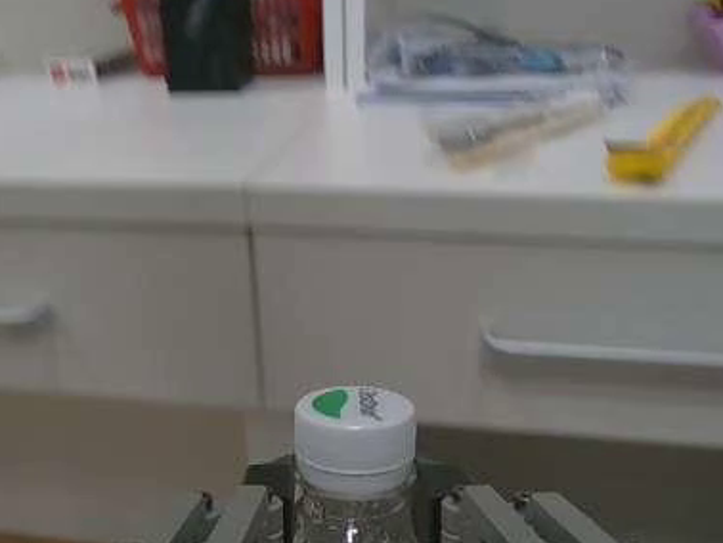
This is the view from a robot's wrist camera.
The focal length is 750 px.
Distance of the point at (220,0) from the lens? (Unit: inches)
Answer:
approximately 28.1 in
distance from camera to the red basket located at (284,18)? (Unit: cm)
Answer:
approximately 80.8 cm
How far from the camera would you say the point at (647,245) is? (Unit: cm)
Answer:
approximately 40.0 cm
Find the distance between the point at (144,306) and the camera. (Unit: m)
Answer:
approximately 0.458 m
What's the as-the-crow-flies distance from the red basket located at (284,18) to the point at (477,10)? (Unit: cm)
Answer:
approximately 23.6 cm
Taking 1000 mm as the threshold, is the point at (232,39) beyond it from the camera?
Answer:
no
